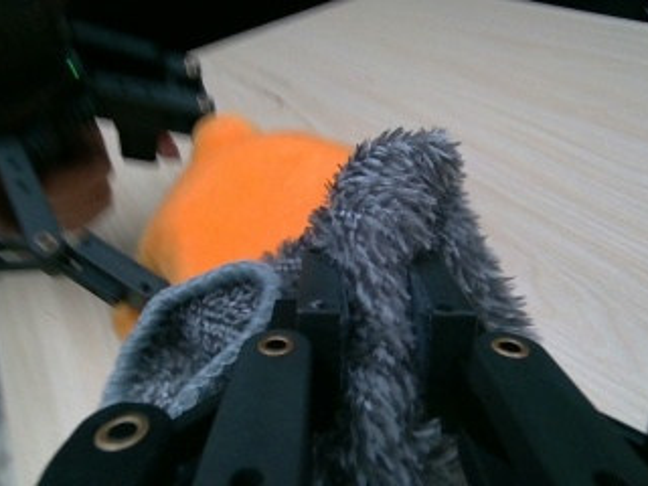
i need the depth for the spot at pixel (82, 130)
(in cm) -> It's about 19.4 cm away.
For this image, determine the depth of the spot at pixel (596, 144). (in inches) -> About 11.8 in.
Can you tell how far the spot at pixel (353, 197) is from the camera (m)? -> Looks like 0.090 m.
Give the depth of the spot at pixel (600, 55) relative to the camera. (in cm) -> The camera is 39.4 cm from the spot at pixel (600, 55).
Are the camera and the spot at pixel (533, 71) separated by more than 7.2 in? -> Yes.
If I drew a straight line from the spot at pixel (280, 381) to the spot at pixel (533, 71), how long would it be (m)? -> It's about 0.414 m.
